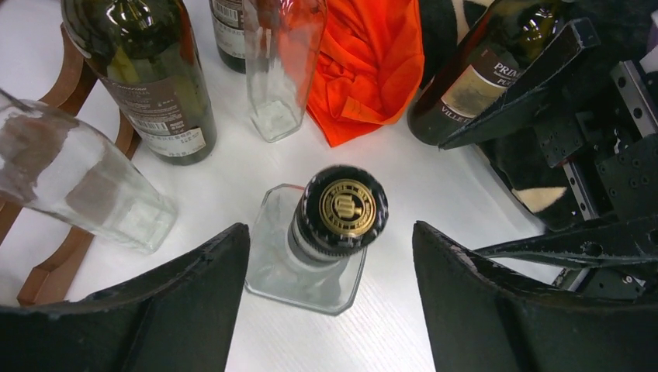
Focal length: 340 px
Operator: From the camera, how far is the spot at pixel [399, 38]?
Robot: 37.5 cm.
Operator: Of the spot at pixel [492, 313] and the spot at pixel [372, 49], is the latter farther from the camera?
Robot: Yep.
Operator: Let me know the depth of the spot at pixel [450, 40].
Robot: 38.9 cm.
Operator: Which is nearer to the camera, would you say: the spot at pixel [523, 220] or the spot at pixel [144, 100]?
Robot: The spot at pixel [144, 100].
Operator: Check whether the distance from the camera to the spot at pixel [403, 39] exceeds 20 cm.
Robot: Yep.
